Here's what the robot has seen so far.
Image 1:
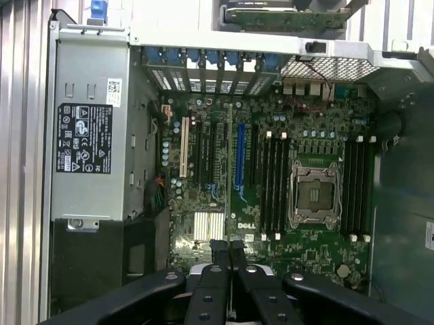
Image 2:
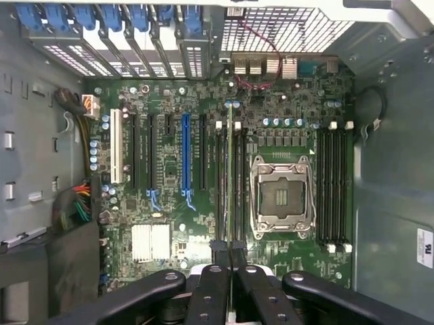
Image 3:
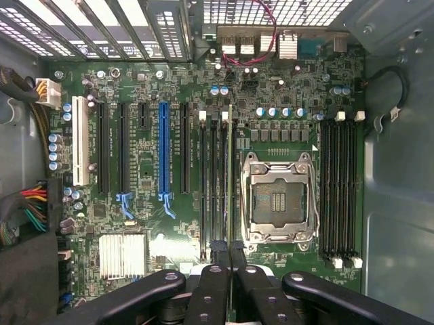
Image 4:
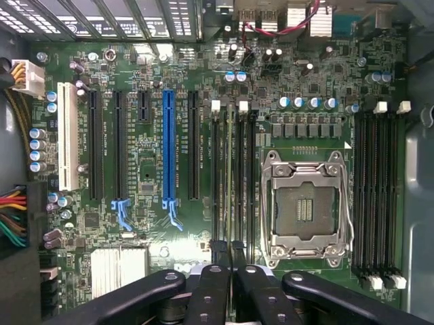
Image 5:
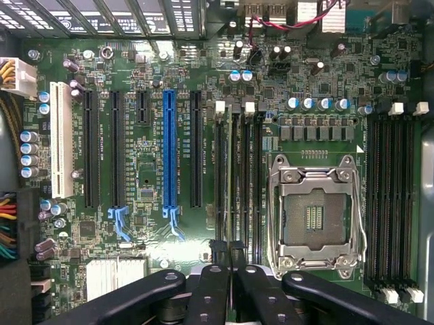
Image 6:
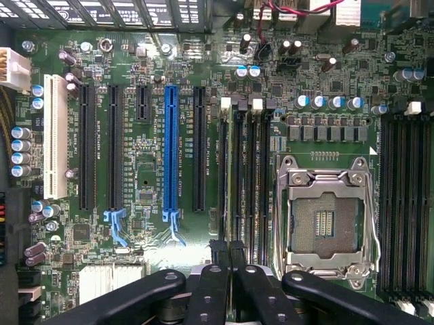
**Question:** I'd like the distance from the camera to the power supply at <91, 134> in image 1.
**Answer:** The power supply at <91, 134> in image 1 is at a depth of 9.6 inches.

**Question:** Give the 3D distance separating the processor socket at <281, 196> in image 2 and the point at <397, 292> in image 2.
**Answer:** The 3D distance between the processor socket at <281, 196> in image 2 and the point at <397, 292> in image 2 comes to 5.8 inches.

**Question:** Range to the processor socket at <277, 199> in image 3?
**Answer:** The depth at the processor socket at <277, 199> in image 3 is 10.9 inches.

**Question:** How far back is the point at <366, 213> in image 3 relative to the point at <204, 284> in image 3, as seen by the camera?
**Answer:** The depth of the point at <366, 213> in image 3 minus the depth of the point at <204, 284> in image 3 comes out to 7.3 inches.

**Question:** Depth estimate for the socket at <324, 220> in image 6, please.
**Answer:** By my estimate, the socket at <324, 220> in image 6 is 8.0 inches from the camera.

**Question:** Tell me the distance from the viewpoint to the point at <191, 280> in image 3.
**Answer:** The range from the camera to the point at <191, 280> in image 3 is 4.2 inches.

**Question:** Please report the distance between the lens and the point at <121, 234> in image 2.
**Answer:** The point at <121, 234> in image 2 is at a depth of 12.8 inches.

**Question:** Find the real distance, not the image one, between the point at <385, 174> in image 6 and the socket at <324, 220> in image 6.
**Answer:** The distance of the point at <385, 174> in image 6 from the socket at <324, 220> in image 6 is about 2.3 inches.

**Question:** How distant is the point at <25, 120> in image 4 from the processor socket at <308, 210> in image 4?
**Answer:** The vector from the processor socket at <308, 210> in image 4 to the point at <25, 120> in image 4 has a length of 9.9 inches.

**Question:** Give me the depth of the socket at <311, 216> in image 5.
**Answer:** The z-distance from the camera to the socket at <311, 216> in image 5 is 8.6 inches.

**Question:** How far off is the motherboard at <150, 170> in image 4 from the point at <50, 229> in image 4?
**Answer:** The vector from the point at <50, 229> in image 4 to the motherboard at <150, 170> in image 4 has a length of 3.9 inches.

